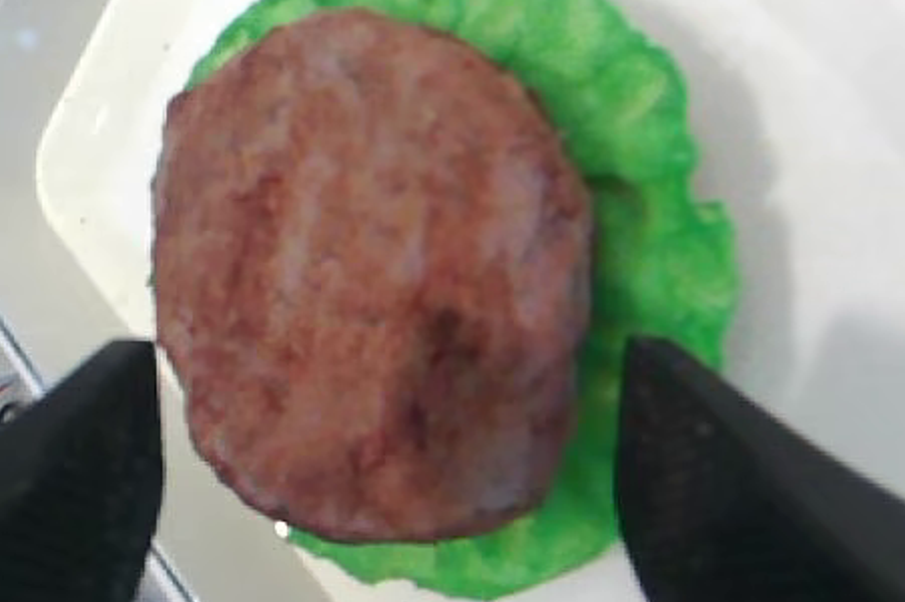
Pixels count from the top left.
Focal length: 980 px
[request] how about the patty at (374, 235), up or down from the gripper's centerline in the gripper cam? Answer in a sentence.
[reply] For the fingers to point right at the patty at (374, 235), the wrist-cam view says move up.
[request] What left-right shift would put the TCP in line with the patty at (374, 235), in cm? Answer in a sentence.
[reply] Compared with the fingertips, the patty at (374, 235) sits off to the side by 0.2 centimetres to the left.
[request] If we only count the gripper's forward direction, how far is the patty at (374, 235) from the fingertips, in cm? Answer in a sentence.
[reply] The approach-axis offset between the TCP and the patty at (374, 235) is 2.6 centimetres.
